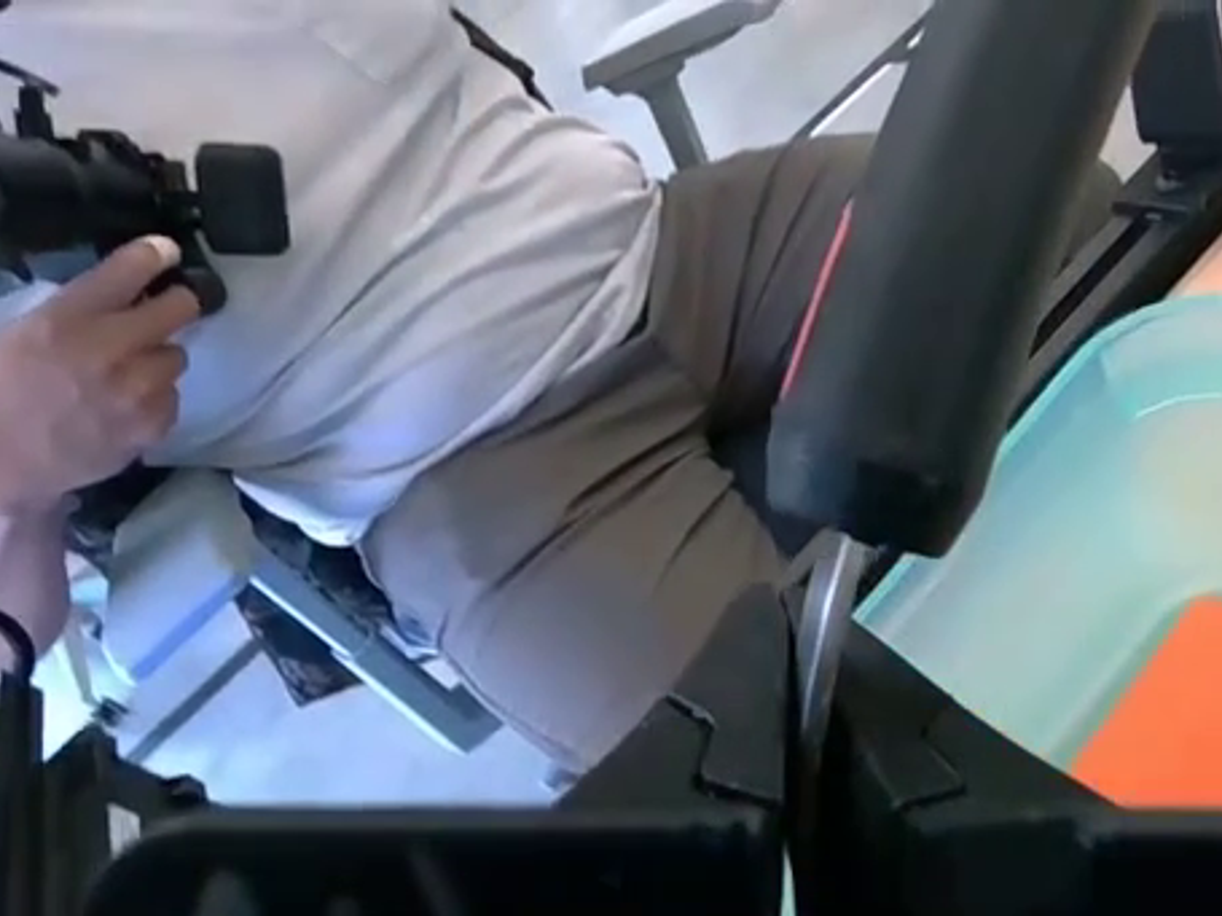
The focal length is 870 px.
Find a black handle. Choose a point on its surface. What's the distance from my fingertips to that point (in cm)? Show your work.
Where the fingertips would meet: at (786, 629), depth ≈ 10.9 cm
Black handle: at (895, 412), depth ≈ 6.7 cm
Forward = object depth − fingertip depth = 6.7 − 10.9 = -4.2 cm
Right of the fingertips ≈ 0.4 cm
Down from the fingertips ≈ -2.4 cm
Straight-line distance = √(forward² + right² + down²) = √((-4.2)² + 0.4² + (-2.4)²) = 4.9 cm
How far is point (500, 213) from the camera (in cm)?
54.5
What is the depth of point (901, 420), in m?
0.067
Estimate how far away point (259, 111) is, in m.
0.462
